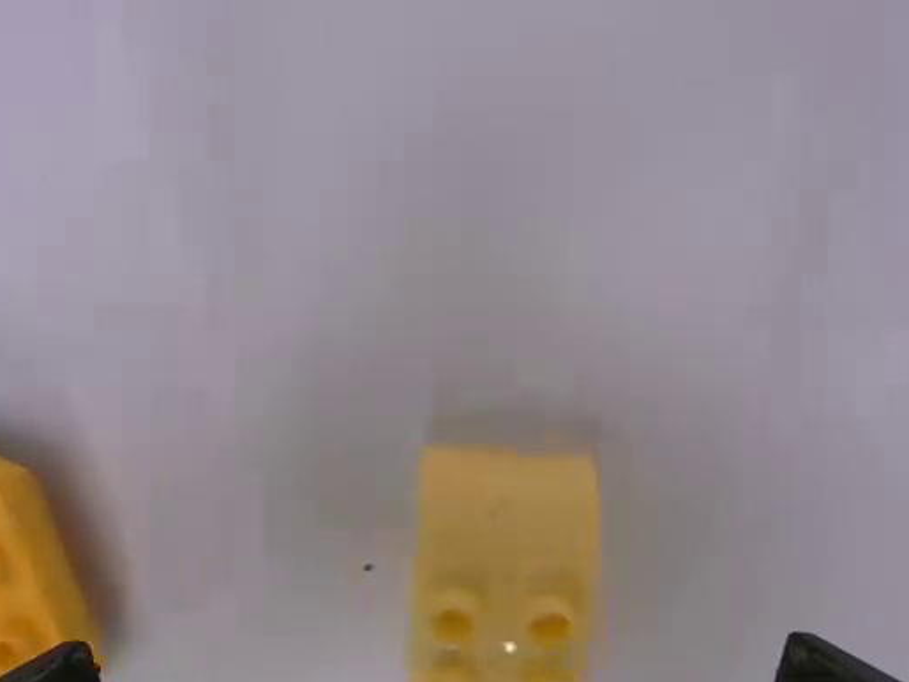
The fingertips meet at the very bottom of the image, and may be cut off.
Prompt: In this wrist-cam shot, is the yellow block @ (509, 548) right of the fingers?
Response: yes

Prompt: Ignoring left-right and up-down, how far ahead of the fingers along the gripper's pointing direction is the yellow block @ (509, 548) (centimetres)?
Response: about 3 cm

